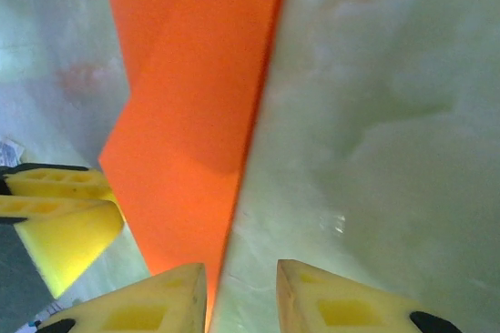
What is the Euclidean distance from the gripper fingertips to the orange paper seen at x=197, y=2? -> Around 83 mm.
